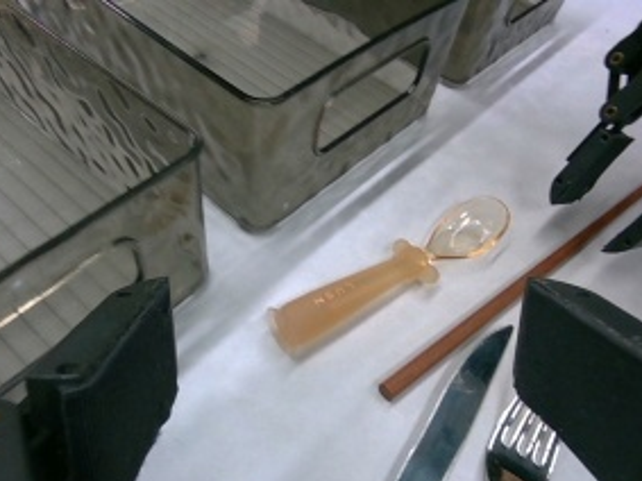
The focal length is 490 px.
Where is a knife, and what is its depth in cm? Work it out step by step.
Position in the image: (443, 436)
Edge pixels: (427, 429), (461, 446)
Span in pixels = √((461 - 427)² + (446 - 429)²) = 38 px
Real span ≈ 1.4 cm
Distance from the camera = focal length × real span / span in pixels = 490 × 1.4 / 38 = 18.1 cm
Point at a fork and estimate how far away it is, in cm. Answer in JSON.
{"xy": [513, 470], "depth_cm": 18.3}
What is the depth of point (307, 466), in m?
0.18
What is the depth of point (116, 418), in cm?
7.3
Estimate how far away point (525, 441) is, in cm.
19.1
